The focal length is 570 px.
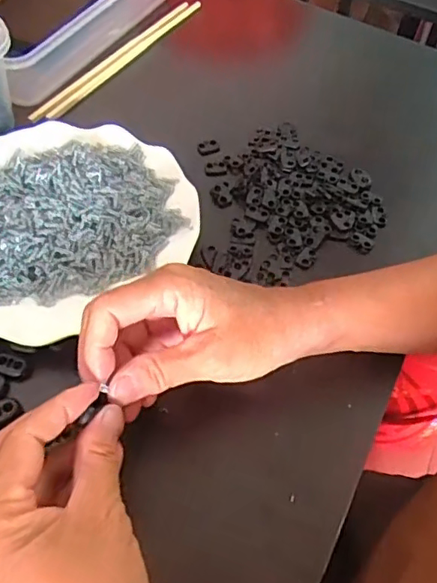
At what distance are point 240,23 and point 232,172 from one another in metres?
0.268

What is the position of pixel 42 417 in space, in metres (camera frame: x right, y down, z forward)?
(-0.079, 0.056, 0.272)

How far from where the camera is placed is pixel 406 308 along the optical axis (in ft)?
1.093

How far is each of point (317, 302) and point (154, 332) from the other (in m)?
0.098

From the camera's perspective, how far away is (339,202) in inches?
17.36

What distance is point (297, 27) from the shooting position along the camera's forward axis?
613 millimetres

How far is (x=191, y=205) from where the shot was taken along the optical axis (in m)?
0.415

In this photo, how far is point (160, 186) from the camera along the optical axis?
16.72 inches

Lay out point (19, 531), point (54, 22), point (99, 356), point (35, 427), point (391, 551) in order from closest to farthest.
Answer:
point (19, 531)
point (35, 427)
point (99, 356)
point (391, 551)
point (54, 22)

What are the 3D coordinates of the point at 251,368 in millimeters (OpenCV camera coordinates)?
(19, 41, 314)

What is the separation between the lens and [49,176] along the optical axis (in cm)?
41.4

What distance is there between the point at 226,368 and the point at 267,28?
0.468m

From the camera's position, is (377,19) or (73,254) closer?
(73,254)

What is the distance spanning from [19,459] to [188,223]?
0.666 feet

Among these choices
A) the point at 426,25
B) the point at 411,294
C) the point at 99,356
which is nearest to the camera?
the point at 99,356

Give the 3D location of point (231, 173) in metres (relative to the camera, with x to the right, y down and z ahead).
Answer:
(0.012, -0.097, 0.463)

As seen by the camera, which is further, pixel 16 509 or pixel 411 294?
pixel 411 294

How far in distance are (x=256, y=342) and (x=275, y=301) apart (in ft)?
0.087

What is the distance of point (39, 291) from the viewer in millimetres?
390

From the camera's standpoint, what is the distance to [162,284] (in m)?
0.302

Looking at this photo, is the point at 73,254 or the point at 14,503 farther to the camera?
the point at 73,254

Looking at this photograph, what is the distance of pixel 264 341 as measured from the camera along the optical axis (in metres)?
0.315

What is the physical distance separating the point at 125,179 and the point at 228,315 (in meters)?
0.165
